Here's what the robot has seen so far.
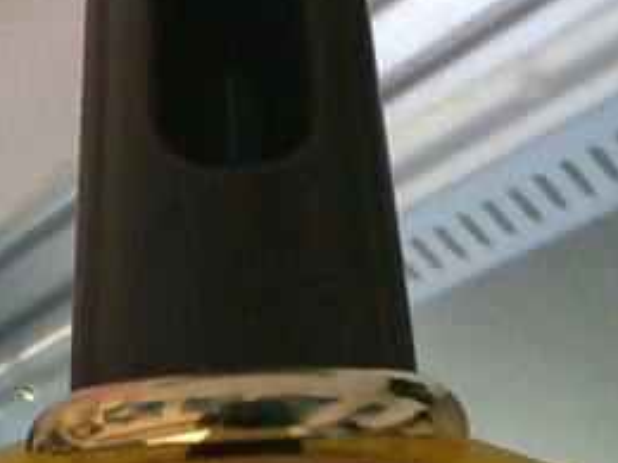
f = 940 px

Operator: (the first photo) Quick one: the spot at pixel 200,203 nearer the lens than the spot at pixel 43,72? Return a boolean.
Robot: True
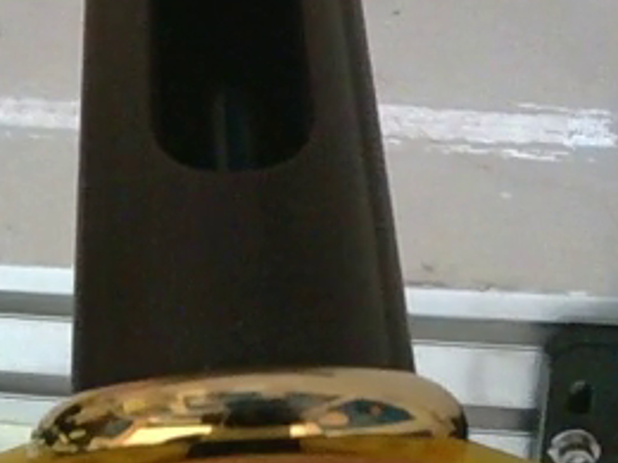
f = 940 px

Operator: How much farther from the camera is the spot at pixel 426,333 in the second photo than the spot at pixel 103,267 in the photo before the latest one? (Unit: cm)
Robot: 20.2
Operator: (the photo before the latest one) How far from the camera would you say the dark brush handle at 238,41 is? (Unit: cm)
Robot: 8.2
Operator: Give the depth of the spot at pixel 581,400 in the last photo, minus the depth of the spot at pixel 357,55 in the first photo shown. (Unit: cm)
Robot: 19.7
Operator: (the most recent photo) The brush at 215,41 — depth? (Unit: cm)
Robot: 7.8
